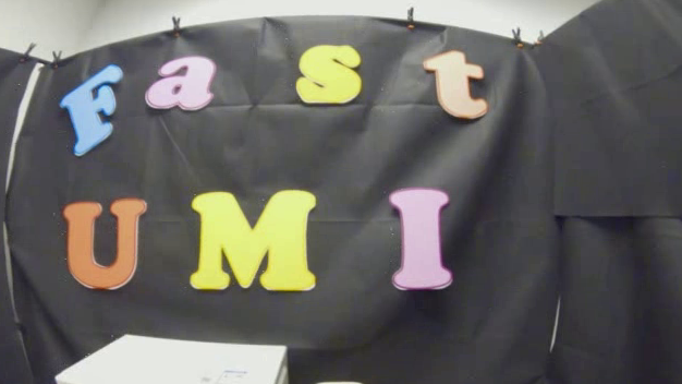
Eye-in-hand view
(1) Estimate the real-world distance between pixel x=246, y=306 and pixel x=105, y=55.
Solution: roughly 117.4 cm
(2) please estimate depth for pixel x=449, y=379
Solution: roughly 83.3 cm
(3) How far from the camera would you say pixel x=105, y=55 is?
Solution: roughly 99.1 cm
